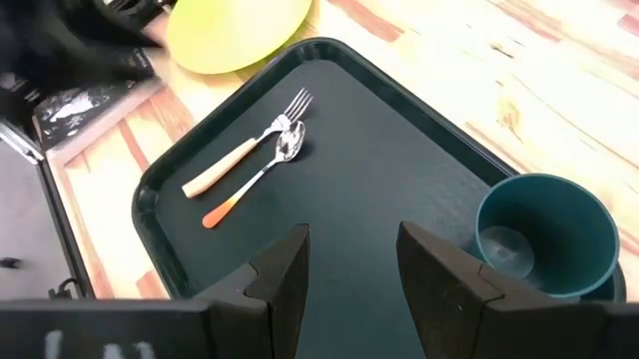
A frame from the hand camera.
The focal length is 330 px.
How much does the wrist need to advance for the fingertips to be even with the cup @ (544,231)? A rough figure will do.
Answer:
Estimated 6 in.
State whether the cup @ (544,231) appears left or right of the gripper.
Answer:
The answer is right.
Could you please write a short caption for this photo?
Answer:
A robot gripper reaches over a dark tray holding a fork, a spoon and a teal cup on a wooden surface.
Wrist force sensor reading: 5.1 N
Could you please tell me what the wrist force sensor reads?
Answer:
It reads 5.1 N.
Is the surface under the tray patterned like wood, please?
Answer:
Yes, it has a light wood-grain pattern.
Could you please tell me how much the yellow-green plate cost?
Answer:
I'm sorry, but I can't tell its price from the photo.
